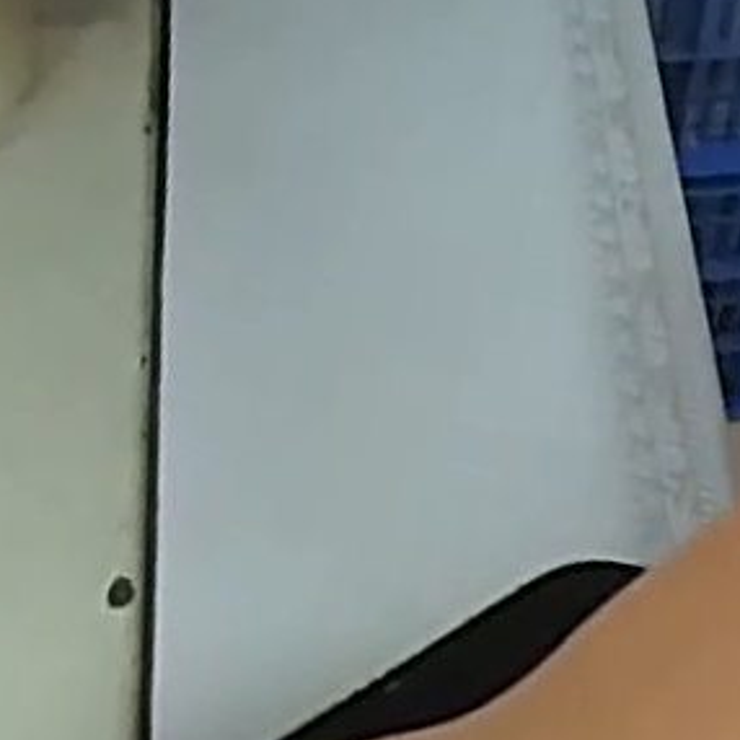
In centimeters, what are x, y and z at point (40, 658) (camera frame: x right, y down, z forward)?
(-6.3, 5.5, 31.8)

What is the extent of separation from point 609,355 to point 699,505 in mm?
37

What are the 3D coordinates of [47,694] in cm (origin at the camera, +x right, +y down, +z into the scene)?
(-6.1, 6.1, 31.5)

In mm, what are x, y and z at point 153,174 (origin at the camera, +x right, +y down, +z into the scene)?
(-50, -45, 376)

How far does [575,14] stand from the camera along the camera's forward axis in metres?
0.405

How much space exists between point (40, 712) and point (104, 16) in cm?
17.6

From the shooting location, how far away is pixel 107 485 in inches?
13.22

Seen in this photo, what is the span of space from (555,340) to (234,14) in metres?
0.116

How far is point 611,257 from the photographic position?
0.369 m

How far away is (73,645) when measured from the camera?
0.319 meters

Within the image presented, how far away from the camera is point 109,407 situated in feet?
1.135

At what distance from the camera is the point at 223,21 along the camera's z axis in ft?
1.292

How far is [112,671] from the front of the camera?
0.317m

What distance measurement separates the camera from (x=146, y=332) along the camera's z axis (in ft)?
1.169

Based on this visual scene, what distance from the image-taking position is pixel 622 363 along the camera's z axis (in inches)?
13.87
